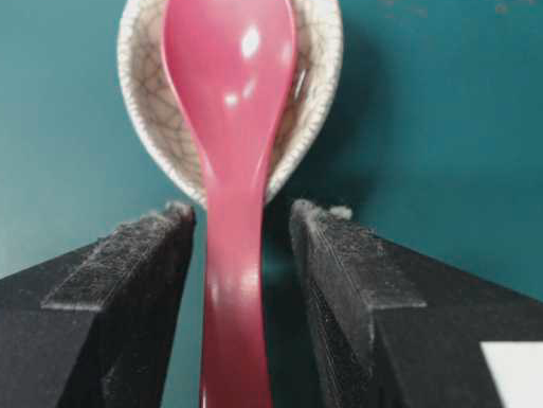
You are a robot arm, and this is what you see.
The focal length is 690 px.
Q: Distance between the point at (385,157) and the point at (470,66) please
Measure in cm.
A: 4.1
Q: distance camera the point at (219,78)
Measure in cm.
A: 19.3
Q: Under 11 centimetres from the camera, the point at (470,66)? Answer yes or no.
A: No.
Q: How far off is the point at (416,6) from the point at (303,319)? Measure in cm.
A: 10.9
Q: Camera-to-point at (385,157) range? Measure in cm.
A: 20.1
